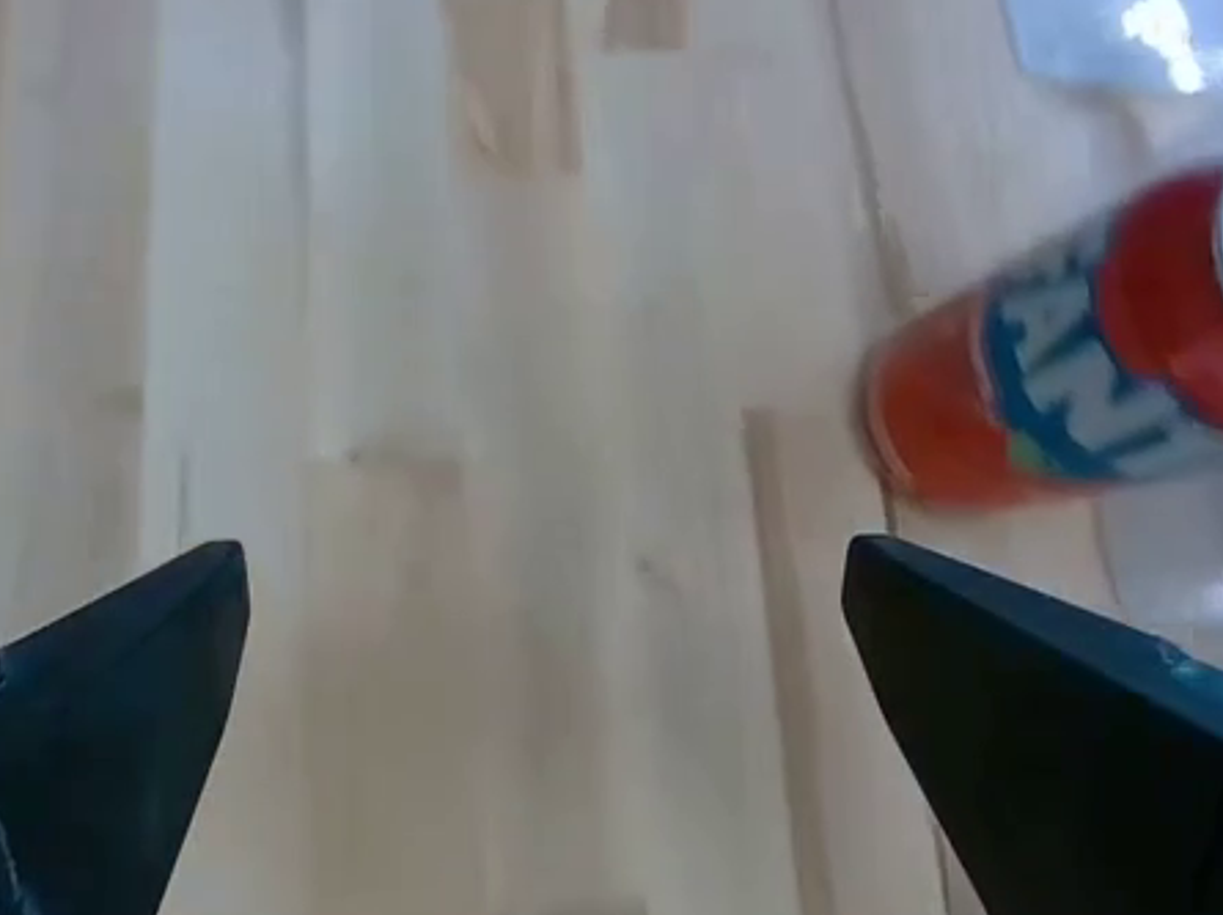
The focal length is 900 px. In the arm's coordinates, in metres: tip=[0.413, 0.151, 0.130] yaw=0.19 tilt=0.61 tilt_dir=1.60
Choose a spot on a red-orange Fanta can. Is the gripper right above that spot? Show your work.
Red-orange Fanta can: pixel (1152, 355)
Spot straight below the gripper: (463, 629)
Offset right in the picture ~ 0.131 m
Offset up in the picture ~ 0.051 m
Picture right, in the arm's axes = (cos(yaw), sin(yaw)) = (cos(0.19), sin(0.19)) = (0.982, 0.189)
Picture up, in the arm's axes = (-sin(yaw), cos(yaw)) = (-0.189, 0.982)
Move = offset right * picture right + offset up * picture up = 0.131 * (0.982, 0.189) + 0.051 * (-0.189, 0.982) = (0.119, 0.075) m
Goal = tip + move = (0.413, 0.151) + (0.119, 0.075) = (0.532, 0.226) m
Distance to move = sqrt(0.119**2 + 0.075**2) = 0.141 m
Lined up (within 0.02 m)? 0.141 >= 0.02, so no
